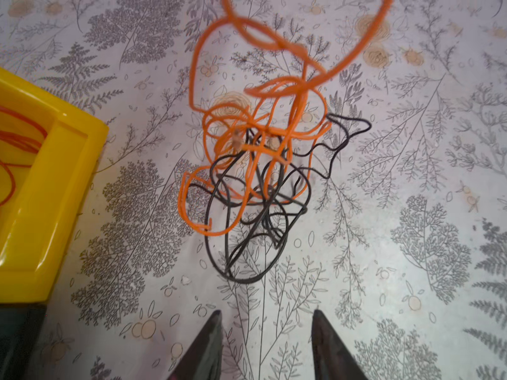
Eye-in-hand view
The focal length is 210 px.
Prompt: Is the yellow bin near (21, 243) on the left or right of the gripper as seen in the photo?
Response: left

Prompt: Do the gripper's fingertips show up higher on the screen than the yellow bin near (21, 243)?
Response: no

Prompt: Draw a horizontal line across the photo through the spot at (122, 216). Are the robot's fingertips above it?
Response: no

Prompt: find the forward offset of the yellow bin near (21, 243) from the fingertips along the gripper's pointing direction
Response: 4.0 centimetres

